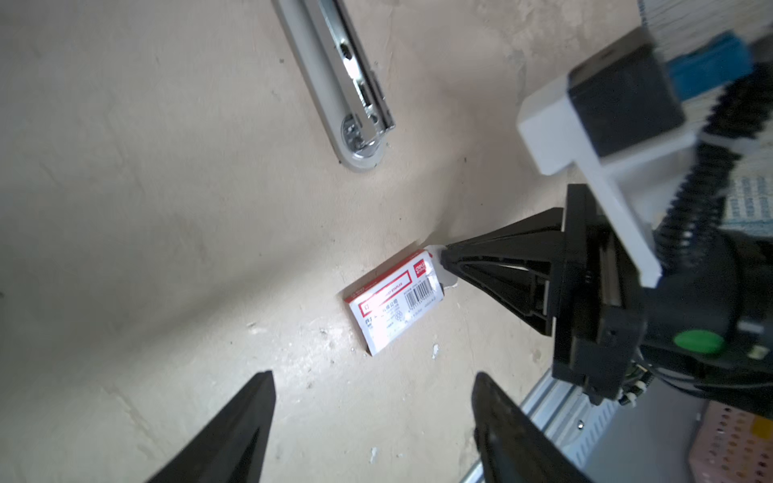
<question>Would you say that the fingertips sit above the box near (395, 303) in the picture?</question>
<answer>No.</answer>
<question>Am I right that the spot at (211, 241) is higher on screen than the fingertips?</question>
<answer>Yes.</answer>
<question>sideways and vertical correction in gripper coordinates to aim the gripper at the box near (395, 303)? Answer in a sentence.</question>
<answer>It's 1.9 centimetres right and 3.9 centimetres down.</answer>
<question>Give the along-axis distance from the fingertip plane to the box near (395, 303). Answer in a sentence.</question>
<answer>The box is 8.9 centimetres ahead.</answer>
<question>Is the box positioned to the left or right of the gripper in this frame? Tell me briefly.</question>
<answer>Easy: right.</answer>
